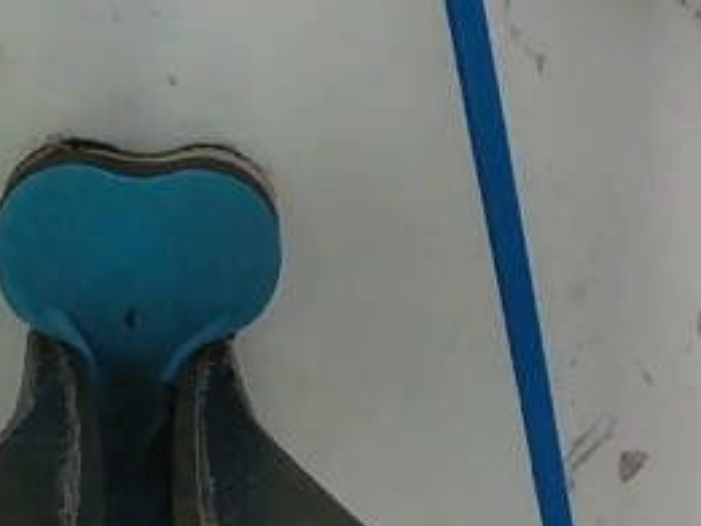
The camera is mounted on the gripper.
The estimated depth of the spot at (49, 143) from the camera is 0.138 meters.
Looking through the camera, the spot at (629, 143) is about 0.267 meters away.
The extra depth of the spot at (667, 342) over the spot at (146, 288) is 0.132 meters.
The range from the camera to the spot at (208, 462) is 0.097 meters.
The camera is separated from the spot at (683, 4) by 0.278 meters.
